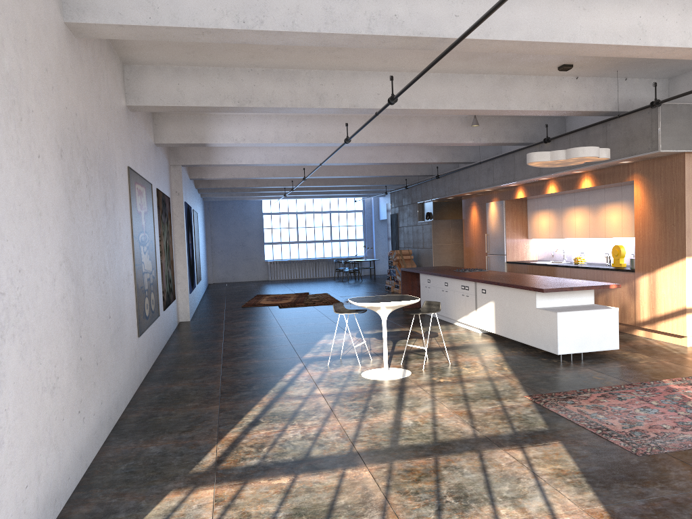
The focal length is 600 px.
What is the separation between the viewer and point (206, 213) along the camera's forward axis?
84.2ft

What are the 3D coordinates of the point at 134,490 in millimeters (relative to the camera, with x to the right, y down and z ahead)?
(-1663, 1531, 4208)

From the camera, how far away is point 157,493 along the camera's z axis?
4.14 meters

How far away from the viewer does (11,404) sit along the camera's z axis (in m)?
3.16

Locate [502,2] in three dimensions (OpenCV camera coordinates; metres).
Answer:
(0.92, -1.90, 4.22)

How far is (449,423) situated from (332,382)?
2.08 metres

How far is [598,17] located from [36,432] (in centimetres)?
575

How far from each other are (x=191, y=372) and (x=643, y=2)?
22.2 feet

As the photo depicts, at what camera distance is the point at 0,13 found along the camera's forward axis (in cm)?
329

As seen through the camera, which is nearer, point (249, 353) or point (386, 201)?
point (249, 353)

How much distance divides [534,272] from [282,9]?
28.9 feet

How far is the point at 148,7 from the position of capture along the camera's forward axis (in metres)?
4.77

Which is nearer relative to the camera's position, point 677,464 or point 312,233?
point 677,464

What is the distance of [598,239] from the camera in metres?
11.6

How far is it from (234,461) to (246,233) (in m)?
22.3

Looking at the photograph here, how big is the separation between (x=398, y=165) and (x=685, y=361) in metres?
11.0

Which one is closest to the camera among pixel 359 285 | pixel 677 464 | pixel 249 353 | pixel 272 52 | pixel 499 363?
pixel 677 464

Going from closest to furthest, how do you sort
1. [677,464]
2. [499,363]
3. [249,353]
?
1. [677,464]
2. [499,363]
3. [249,353]

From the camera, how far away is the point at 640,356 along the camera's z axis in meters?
7.93

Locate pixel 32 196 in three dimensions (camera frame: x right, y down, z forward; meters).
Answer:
(-2.08, -0.47, 3.68)

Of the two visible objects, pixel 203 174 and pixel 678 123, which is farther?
pixel 203 174

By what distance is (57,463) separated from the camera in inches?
153

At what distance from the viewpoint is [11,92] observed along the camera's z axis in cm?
339
